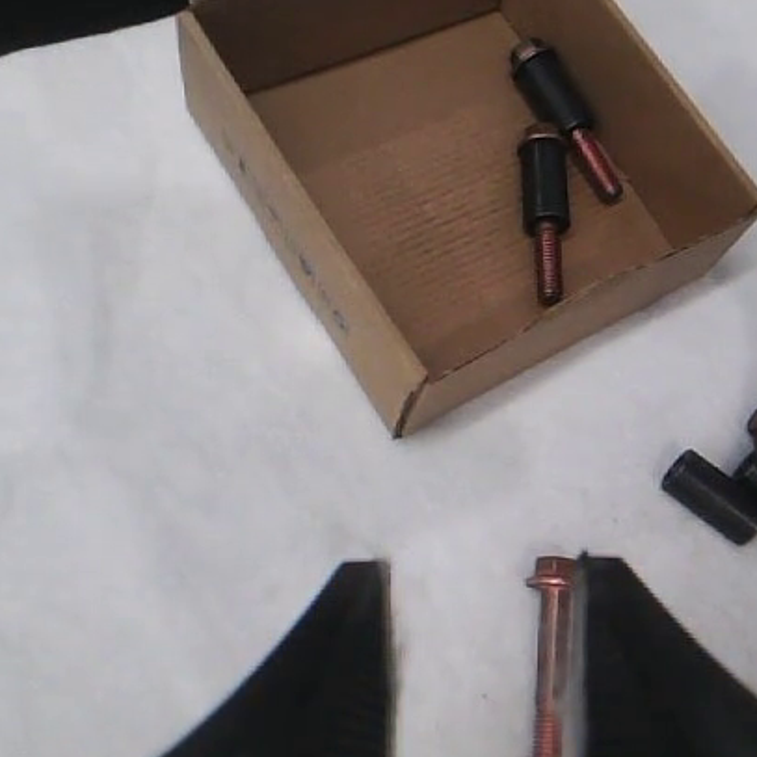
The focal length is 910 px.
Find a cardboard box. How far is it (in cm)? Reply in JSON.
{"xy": [307, 242], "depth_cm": 29.7}
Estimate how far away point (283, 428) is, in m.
0.307
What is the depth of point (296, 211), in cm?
29.2
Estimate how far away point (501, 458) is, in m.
0.320
